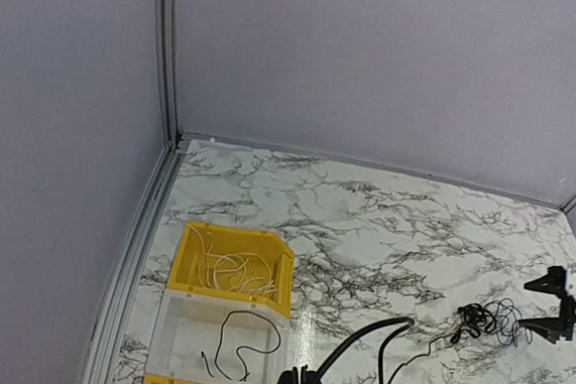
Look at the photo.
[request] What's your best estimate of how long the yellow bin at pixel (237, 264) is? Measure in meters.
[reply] 0.181
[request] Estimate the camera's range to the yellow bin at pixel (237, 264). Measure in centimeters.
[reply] 55.8
